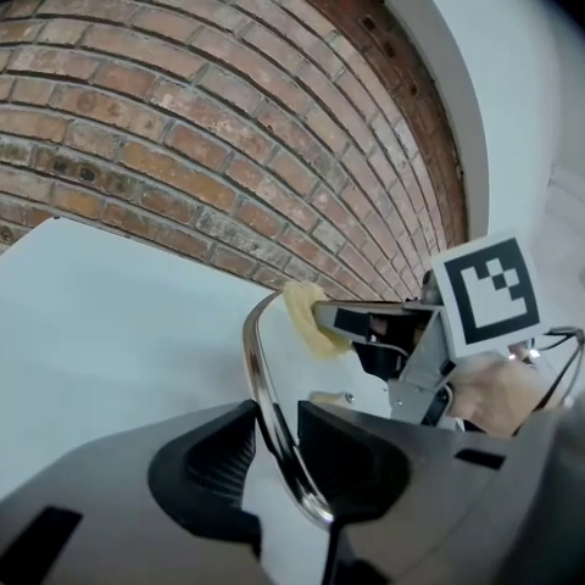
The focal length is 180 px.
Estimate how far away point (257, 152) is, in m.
0.282
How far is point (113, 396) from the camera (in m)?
0.102
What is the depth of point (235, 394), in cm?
17.3
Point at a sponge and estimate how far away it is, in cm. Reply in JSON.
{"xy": [306, 321], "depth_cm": 19.5}
